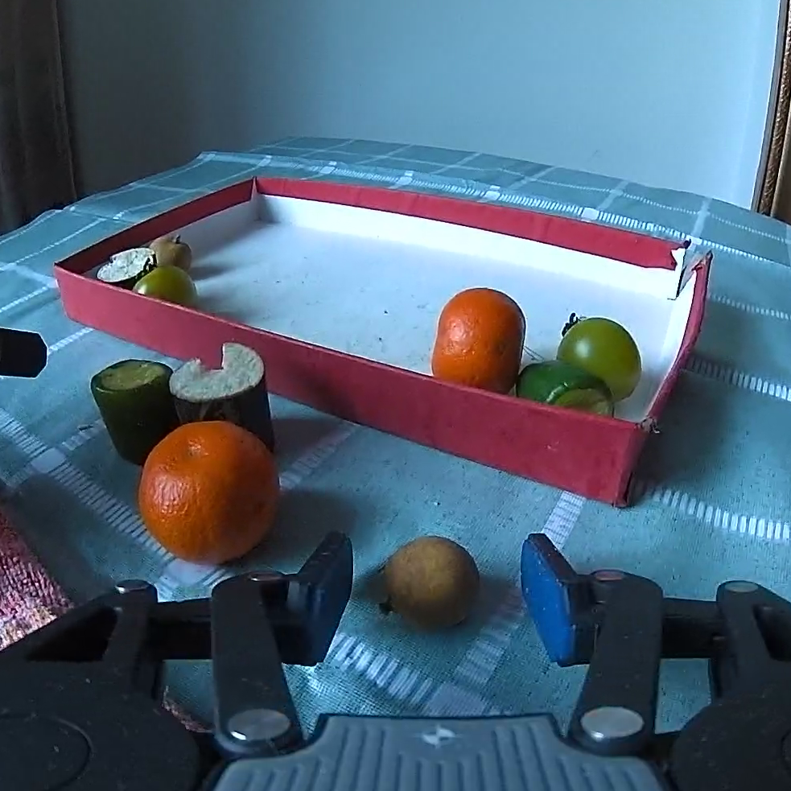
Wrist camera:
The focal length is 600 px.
[request] With zero at the image's left edge, would a horizontal ruler reading at the green tomato near x=600, y=355 exceed one at the small brown fruit near x=431, y=582?
A: no B: yes
[reply] B
[request] With focus locked on the small brown fruit near x=431, y=582, does the green tomato near x=600, y=355 sit in front of the focus or behind the focus?
A: behind the focus B: in front of the focus
[reply] A
[request] Seen from the camera, is the motion left or right when the hand shifts sideways from where the green tomato near x=600, y=355 is to where the small brown fruit near x=431, y=582 is?
A: right B: left
[reply] B
[request] After applying np.flipud to the image, which would appear higher, the small brown fruit near x=431, y=582 or the green tomato near x=600, y=355?
A: the small brown fruit B: the green tomato
[reply] A
